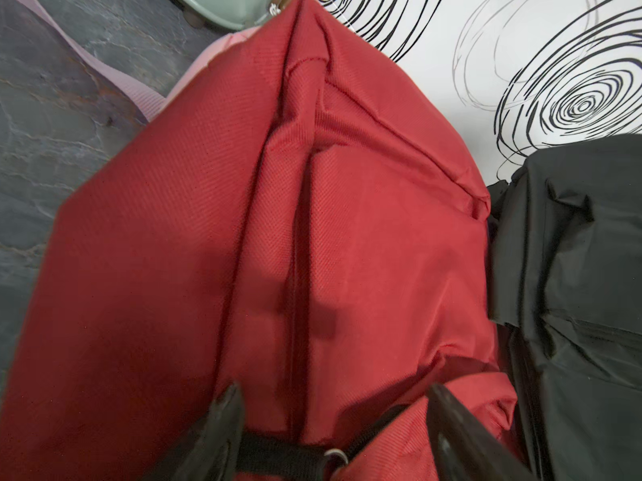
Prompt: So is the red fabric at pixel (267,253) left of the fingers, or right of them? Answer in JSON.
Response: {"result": "left"}

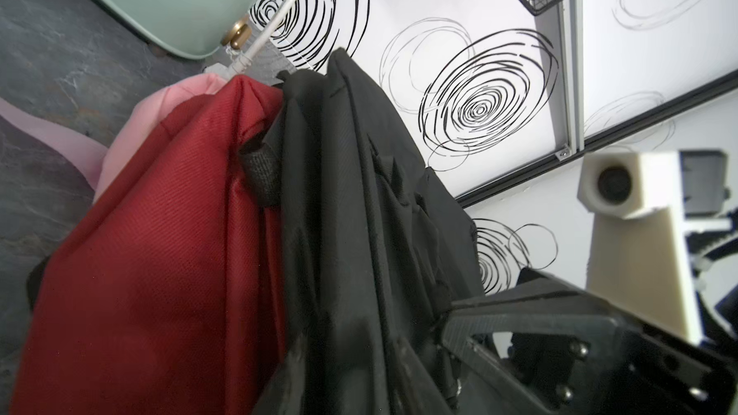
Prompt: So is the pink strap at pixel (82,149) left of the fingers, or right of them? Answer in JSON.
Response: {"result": "left"}

